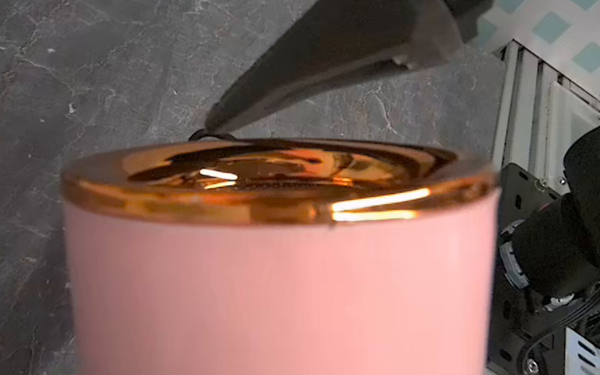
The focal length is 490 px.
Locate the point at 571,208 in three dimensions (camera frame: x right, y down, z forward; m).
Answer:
(0.191, 0.014, 0.355)

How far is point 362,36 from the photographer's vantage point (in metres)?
0.119

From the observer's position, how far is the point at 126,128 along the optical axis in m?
0.322

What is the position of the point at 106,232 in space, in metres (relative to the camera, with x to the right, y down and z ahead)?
(-0.024, 0.005, 0.060)

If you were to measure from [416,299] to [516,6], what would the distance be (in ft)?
2.053

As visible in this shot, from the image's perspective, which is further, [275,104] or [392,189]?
[275,104]

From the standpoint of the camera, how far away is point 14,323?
0.781ft

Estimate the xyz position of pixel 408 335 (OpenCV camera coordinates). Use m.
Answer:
(0.014, 0.018, 0.063)

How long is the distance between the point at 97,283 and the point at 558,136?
1.901 feet

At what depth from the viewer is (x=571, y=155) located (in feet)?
1.142

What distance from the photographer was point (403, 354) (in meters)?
0.063

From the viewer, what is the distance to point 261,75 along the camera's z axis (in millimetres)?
136

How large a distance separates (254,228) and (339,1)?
0.268 feet

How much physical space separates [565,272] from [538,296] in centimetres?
3.2

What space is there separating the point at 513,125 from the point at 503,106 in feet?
0.083

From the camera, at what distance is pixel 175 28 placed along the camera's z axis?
1.279ft

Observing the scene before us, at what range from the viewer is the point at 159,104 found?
1.132ft

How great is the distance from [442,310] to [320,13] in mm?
82

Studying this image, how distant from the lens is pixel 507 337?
0.363 meters
